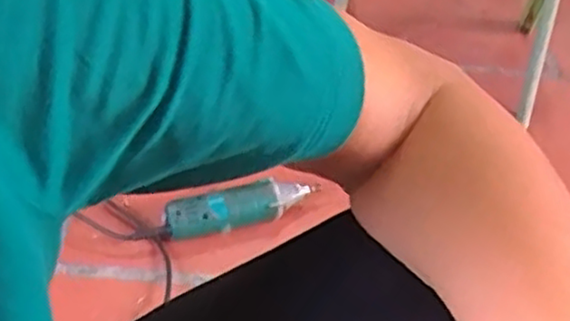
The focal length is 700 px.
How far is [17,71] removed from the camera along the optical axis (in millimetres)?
207

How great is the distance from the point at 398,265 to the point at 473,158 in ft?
0.185

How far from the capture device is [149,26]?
0.737 ft

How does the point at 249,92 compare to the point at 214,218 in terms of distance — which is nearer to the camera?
the point at 249,92

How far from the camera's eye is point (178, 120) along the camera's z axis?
0.245 meters

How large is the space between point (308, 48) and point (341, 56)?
1.5cm

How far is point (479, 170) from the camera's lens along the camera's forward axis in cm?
26.9

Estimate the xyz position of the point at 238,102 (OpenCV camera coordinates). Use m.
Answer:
(-0.017, -0.021, 0.250)

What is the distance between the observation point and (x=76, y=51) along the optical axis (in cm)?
21.4

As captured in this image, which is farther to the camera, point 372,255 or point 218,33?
point 372,255

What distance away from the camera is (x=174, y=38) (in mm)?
229

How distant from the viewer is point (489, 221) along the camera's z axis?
0.845ft

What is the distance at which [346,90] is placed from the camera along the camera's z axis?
26.6 cm

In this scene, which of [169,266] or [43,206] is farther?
[169,266]

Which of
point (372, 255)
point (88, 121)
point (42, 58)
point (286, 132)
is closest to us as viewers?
point (42, 58)

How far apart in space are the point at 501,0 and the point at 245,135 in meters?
1.180

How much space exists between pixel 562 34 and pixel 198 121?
3.953ft

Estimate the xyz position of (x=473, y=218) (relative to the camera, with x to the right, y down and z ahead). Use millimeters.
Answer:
(71, 22, 262)

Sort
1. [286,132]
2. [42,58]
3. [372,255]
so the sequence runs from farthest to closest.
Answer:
[372,255] > [286,132] > [42,58]

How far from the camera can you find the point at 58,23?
0.683ft

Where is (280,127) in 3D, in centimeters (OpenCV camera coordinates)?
(-0.2, -1.2, 26.0)

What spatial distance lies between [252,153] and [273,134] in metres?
0.012

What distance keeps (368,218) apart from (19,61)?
6.31 inches
